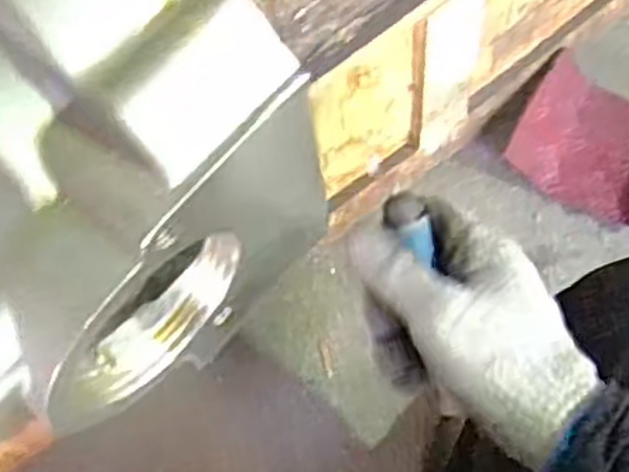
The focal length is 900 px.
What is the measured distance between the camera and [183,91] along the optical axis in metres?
0.28

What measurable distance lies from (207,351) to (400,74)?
1.167 ft

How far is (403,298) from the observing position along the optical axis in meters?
0.41

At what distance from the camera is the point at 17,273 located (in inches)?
11.52

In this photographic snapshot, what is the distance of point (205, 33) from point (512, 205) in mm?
814

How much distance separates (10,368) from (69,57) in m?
0.10

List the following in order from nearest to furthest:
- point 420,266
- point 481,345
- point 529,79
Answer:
point 481,345 < point 420,266 < point 529,79

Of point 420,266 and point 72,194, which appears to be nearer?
point 72,194

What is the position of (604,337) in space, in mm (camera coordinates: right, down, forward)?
(150, 52, 461)

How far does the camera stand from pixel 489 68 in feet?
3.11

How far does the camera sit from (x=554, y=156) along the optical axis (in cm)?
103.2

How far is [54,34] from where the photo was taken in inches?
10.56

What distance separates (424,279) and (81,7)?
20.6 centimetres

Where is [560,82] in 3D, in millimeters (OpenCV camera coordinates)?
(288, -180, 1037)

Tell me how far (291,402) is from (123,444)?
17.3 cm

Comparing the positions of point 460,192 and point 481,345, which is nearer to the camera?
point 481,345

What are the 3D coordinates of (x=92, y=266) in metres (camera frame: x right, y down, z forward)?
(-0.069, 0.009, 0.285)

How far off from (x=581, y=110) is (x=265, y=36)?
0.84 m

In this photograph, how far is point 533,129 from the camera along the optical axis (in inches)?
40.60

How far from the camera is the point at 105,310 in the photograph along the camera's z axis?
11.03 inches

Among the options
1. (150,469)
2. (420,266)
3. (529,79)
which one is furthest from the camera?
(529,79)

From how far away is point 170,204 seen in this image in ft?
0.91

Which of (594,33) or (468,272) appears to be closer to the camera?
(468,272)
